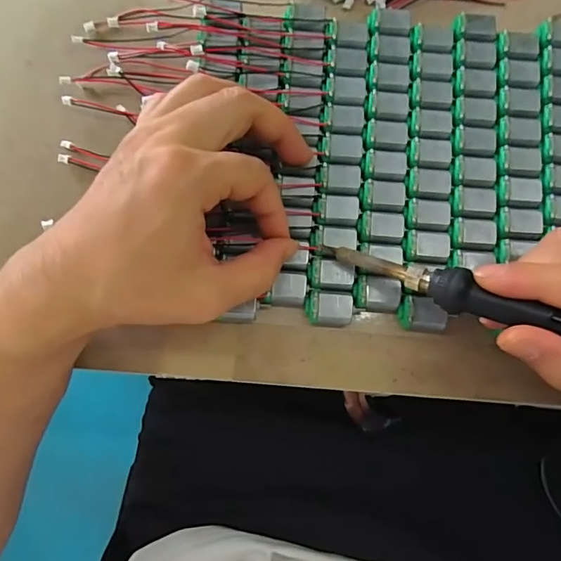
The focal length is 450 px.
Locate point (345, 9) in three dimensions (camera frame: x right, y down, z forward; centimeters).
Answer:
(4.4, -18.2, 30.3)

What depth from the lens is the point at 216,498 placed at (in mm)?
409

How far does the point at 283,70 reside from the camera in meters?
0.28

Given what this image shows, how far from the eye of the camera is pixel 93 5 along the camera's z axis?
305mm

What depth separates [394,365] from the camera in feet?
0.87

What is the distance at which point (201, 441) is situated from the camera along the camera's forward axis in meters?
0.43

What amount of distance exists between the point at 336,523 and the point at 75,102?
40.0 centimetres

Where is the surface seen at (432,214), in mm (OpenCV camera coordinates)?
(90, -39, 267)

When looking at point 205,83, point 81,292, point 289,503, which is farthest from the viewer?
point 289,503

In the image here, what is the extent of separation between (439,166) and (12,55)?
0.28 metres

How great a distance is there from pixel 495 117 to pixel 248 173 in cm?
16.9

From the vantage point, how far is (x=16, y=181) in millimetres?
282

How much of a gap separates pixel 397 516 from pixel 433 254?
10.65 inches

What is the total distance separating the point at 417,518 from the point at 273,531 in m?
0.13

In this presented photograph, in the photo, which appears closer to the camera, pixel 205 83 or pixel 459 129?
pixel 205 83

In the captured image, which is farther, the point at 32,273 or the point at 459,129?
the point at 459,129

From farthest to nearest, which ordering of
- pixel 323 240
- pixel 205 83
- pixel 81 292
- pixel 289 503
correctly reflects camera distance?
pixel 289 503 > pixel 323 240 > pixel 205 83 > pixel 81 292

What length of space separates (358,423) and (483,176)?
0.27 metres

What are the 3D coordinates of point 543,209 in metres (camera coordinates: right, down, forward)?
(0.156, -0.042, 0.267)

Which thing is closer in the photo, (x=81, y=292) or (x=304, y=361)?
(x=81, y=292)

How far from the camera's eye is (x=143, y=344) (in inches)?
10.64

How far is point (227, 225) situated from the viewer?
0.26 metres

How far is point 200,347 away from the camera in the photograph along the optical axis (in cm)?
26.8
